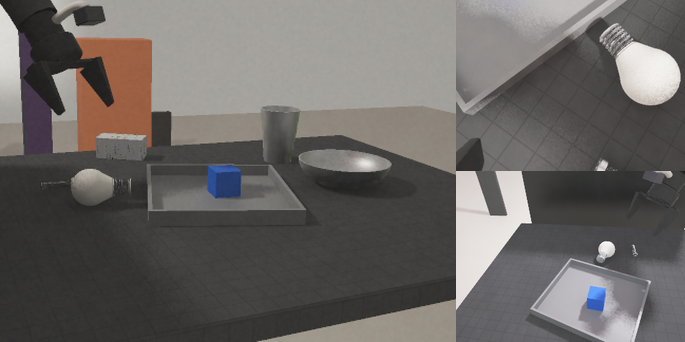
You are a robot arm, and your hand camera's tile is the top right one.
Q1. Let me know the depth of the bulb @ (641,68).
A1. Approximately 20.6 cm

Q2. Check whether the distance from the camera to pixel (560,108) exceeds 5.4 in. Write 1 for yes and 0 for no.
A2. 1

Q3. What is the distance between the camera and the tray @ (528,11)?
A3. Approximately 26.9 cm

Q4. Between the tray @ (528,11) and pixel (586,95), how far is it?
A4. Approximately 11.4 cm

